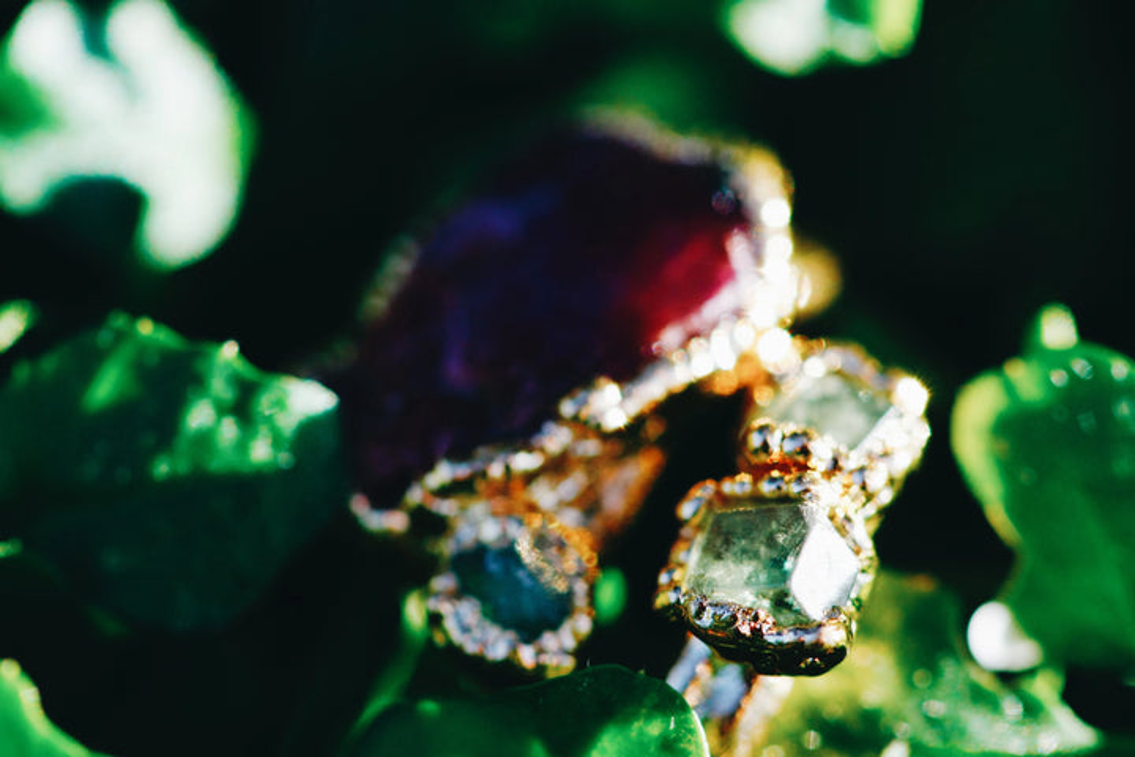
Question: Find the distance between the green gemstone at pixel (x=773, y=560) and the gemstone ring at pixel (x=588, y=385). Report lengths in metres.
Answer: roughly 0.015 metres

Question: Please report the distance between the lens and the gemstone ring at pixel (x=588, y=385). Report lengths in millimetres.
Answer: It's roughly 63 millimetres from the lens.

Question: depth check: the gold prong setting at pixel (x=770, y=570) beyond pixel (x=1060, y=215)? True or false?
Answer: false

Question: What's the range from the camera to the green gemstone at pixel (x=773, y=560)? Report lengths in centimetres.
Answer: Depth: 5.3 centimetres.

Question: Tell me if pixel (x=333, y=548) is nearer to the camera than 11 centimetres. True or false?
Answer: true

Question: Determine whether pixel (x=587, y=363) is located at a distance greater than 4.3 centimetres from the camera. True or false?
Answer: true

